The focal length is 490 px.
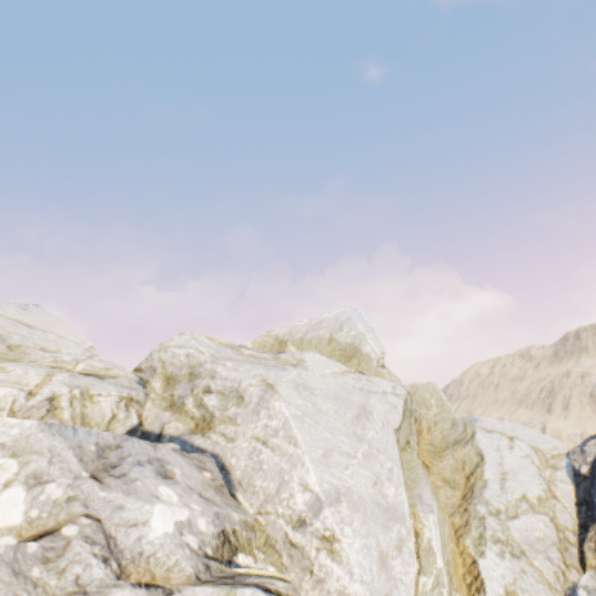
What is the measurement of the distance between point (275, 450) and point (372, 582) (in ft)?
10.4

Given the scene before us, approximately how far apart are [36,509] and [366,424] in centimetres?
661

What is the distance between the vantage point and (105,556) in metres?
8.27

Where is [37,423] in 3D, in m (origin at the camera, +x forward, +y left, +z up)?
(9.76, 4.42, -2.13)

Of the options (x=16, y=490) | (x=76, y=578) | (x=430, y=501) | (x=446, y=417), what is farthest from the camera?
(x=446, y=417)

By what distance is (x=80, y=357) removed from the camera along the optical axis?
579 inches

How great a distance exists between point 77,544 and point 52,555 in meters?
0.31

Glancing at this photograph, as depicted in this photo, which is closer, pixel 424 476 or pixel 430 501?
pixel 430 501

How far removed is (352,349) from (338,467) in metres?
5.37

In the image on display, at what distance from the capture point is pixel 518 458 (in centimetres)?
1325

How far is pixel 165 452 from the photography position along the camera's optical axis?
10753 millimetres

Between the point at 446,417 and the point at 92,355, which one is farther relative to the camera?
the point at 446,417

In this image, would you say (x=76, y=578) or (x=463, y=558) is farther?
(x=463, y=558)

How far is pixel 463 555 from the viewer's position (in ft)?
34.4

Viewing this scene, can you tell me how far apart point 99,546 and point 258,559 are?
2642 millimetres

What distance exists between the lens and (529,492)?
12.2 meters

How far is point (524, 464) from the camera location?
1310cm

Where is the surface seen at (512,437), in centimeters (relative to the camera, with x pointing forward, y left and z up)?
(1396, -630, -404)

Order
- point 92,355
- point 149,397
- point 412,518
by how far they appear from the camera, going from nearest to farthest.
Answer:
point 412,518 < point 149,397 < point 92,355

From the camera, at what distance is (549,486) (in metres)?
12.8

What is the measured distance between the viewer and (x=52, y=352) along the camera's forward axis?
47.6 feet

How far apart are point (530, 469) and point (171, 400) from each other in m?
9.59

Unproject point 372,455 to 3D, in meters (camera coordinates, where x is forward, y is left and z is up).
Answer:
(11.25, -1.76, -3.48)
